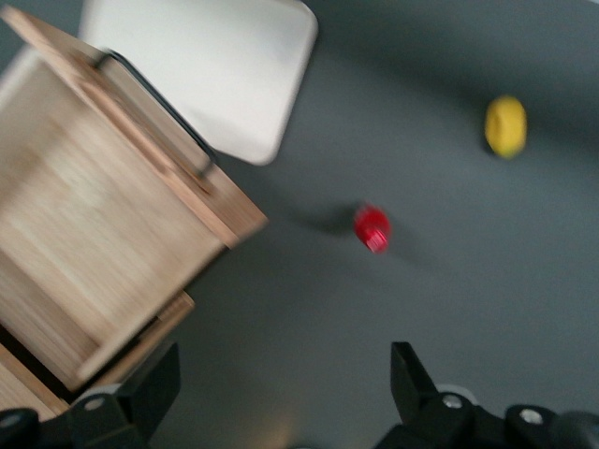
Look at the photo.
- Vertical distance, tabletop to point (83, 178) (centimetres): 23.6
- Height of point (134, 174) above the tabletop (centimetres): 23.8
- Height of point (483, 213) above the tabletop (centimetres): 0.0
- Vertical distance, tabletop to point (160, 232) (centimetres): 24.4
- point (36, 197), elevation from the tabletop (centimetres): 23.4
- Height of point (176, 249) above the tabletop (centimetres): 24.6
